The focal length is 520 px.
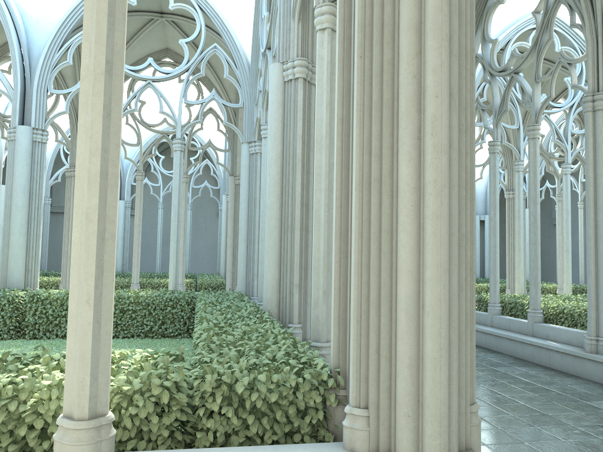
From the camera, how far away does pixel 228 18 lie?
510 inches

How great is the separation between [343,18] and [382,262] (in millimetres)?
1600

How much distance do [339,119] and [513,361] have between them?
6.82m

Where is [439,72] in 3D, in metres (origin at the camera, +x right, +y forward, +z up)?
(0.69, 2.61, 0.77)

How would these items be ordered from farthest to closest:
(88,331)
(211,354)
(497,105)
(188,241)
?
(188,241), (497,105), (211,354), (88,331)

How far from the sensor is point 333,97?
5096 mm

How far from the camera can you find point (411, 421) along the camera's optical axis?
2565 mm

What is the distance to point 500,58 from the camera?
15.5 metres

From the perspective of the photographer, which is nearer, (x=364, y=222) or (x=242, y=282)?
(x=364, y=222)

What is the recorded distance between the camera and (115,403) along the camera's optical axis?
9.30ft

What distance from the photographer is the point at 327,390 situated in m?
3.13

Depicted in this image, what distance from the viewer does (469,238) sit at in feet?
9.28

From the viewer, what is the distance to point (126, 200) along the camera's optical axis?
76.1ft

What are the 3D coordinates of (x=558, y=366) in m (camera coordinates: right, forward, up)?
(3.88, 7.88, -2.12)

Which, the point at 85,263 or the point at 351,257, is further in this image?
the point at 351,257

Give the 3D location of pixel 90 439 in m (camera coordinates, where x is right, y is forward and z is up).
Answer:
(-0.96, 2.38, -0.98)

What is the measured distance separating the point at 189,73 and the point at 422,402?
9849mm

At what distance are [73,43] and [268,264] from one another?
725cm

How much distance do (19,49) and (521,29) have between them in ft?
36.9

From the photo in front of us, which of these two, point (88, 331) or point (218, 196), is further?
point (218, 196)

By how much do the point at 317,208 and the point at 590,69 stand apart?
209 inches

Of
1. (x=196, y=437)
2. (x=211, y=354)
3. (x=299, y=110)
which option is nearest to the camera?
(x=196, y=437)

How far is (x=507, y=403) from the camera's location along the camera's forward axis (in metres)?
5.91
